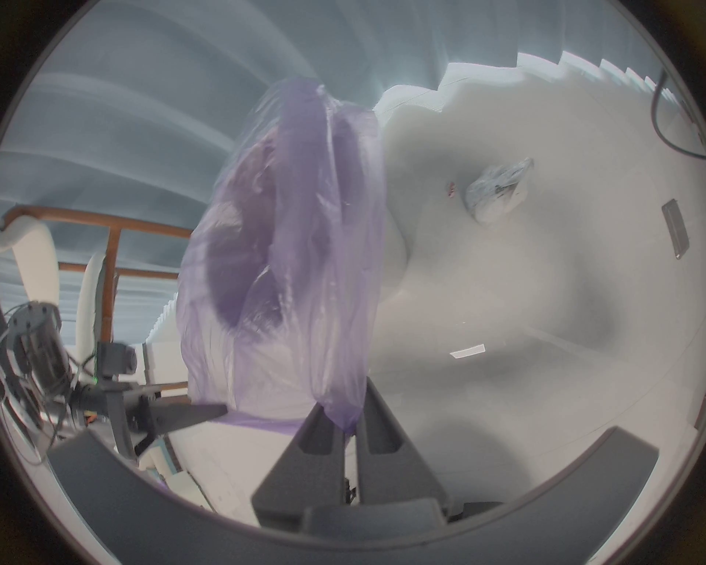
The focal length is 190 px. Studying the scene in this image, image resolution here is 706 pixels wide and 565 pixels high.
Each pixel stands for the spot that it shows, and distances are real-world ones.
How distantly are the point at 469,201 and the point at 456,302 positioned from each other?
0.162 m

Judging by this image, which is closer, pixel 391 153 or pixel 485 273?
pixel 485 273

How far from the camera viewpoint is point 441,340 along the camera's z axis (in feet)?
0.862

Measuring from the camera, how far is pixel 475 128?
0.874ft

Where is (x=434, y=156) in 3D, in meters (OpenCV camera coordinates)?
(0.161, -0.246, 0.312)

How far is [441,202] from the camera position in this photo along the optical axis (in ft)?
0.983

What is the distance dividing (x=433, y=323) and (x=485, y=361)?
0.319ft

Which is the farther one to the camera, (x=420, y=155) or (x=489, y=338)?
(x=420, y=155)

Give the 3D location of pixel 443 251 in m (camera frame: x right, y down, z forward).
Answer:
(0.147, -0.050, 0.285)

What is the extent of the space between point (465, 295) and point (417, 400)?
7.04 inches

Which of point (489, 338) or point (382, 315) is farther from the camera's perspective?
point (382, 315)

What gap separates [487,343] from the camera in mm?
233

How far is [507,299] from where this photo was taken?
22.8 centimetres

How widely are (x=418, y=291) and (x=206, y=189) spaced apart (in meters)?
0.568

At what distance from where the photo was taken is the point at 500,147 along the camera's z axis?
24.3cm

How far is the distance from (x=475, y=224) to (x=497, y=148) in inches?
6.54

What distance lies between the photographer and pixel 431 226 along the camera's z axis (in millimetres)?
304

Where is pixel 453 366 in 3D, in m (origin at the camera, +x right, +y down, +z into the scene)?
(0.152, 0.125, 0.249)

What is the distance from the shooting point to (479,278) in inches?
9.86

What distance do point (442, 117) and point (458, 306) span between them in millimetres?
393

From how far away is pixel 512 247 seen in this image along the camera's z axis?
0.760 ft
